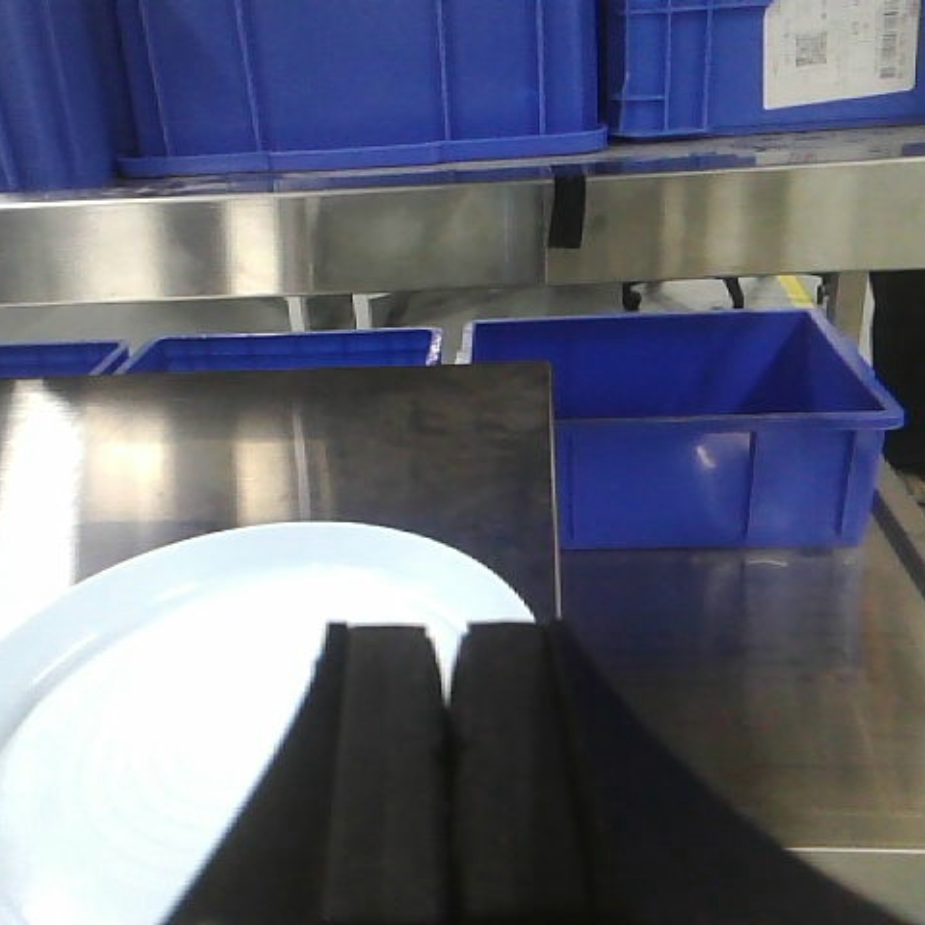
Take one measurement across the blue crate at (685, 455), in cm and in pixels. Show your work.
True size ≈ 28.0 cm
Endpoints: (684, 315), (686, 546)
Size in pixels = √((686 - 684)² + (546 - 315)²) = 231 px
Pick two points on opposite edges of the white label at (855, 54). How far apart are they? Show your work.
True size ≈ 10.1 cm
Endpoints: (764, 54), (916, 54)
Size in pixels = 916 - 764 = 152 px
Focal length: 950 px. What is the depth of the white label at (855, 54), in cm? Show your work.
Depth = focal length · true size / size in pixels = 950 · 10.1 / 152 = 63.1 cm
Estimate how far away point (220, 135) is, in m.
0.695
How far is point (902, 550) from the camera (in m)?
1.096
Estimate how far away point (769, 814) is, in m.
0.812
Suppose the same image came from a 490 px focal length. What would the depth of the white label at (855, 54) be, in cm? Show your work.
Depth = focal length · true size / size in pixels = 490 · 10.1 / 152 = 32.6 cm
